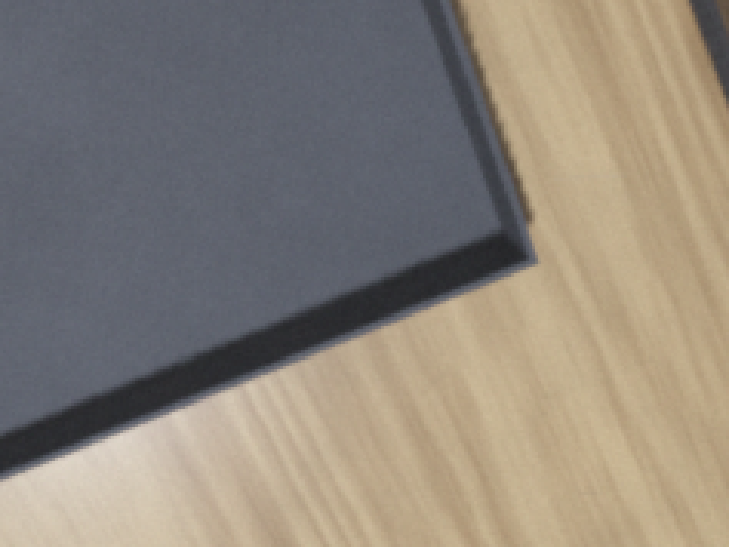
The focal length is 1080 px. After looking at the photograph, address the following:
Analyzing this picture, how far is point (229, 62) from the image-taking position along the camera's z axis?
376 mm

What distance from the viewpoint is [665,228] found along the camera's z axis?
42.1cm

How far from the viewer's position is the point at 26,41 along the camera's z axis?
0.362 meters

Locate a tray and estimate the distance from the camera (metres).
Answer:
[50,118], 0.370 metres

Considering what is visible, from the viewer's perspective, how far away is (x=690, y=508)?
1.489 feet

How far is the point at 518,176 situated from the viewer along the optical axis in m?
0.407

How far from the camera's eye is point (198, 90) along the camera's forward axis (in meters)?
0.376

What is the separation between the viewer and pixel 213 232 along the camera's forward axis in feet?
1.279

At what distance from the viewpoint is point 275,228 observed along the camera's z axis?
39.3 centimetres
